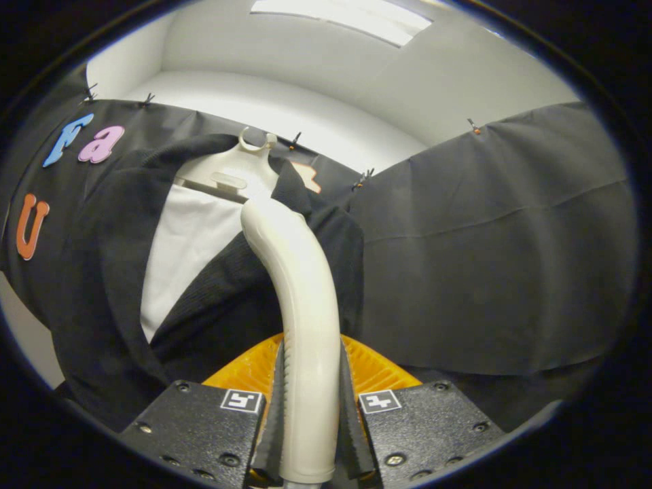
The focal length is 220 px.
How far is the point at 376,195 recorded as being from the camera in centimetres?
77.9

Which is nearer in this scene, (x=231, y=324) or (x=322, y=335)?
(x=322, y=335)

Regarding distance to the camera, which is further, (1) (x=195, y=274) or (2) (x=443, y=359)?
(2) (x=443, y=359)

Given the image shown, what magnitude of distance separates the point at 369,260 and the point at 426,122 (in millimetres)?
1632

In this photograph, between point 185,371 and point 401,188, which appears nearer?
point 185,371

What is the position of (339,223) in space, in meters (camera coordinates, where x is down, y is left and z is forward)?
(-0.033, -0.018, 0.293)

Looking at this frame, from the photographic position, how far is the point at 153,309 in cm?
14.7

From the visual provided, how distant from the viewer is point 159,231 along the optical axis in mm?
182

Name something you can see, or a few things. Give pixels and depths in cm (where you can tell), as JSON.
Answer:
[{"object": "dark jacket", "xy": [100, 285]}, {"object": "white hanger", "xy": [236, 170]}, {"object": "pale garment steamer", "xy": [301, 299], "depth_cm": 11.1}, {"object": "white shirt", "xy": [185, 251], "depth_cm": 18.8}]

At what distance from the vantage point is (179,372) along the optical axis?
0.134 m

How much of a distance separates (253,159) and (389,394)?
12.48 inches

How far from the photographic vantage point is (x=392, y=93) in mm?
1246

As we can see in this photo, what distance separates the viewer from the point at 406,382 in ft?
0.243

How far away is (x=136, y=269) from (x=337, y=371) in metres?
0.196

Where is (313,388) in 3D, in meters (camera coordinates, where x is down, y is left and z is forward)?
(0.078, 0.005, 0.082)

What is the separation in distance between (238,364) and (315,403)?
1.73 inches

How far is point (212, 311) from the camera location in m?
0.166

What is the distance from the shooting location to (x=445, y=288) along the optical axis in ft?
1.351
